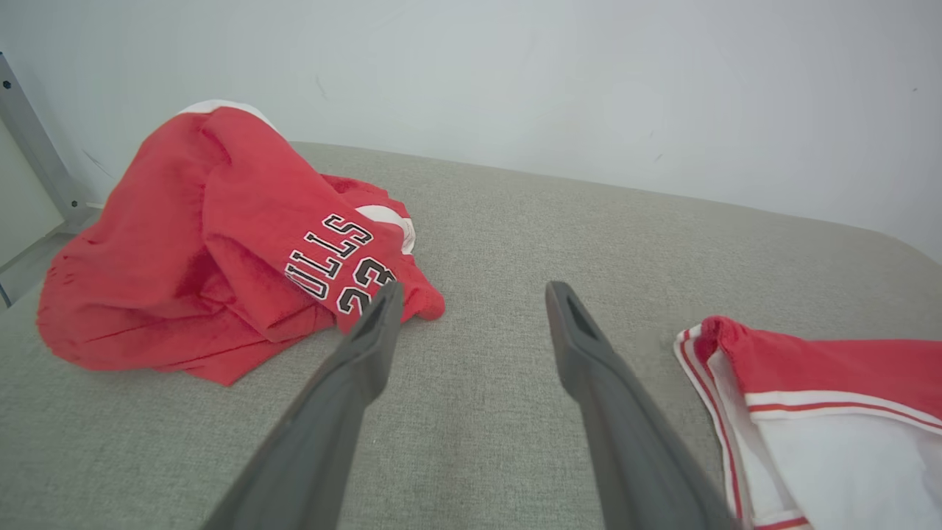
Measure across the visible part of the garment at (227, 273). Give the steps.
Physical size ≈ 15.4 cm
Edge pixels: (177, 115), (257, 365)
Size in pixels = √((257 − 177)² + (365 − 115)²) = 262 px
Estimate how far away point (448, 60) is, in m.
0.534
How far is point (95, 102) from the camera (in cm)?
58.0
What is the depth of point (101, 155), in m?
0.641
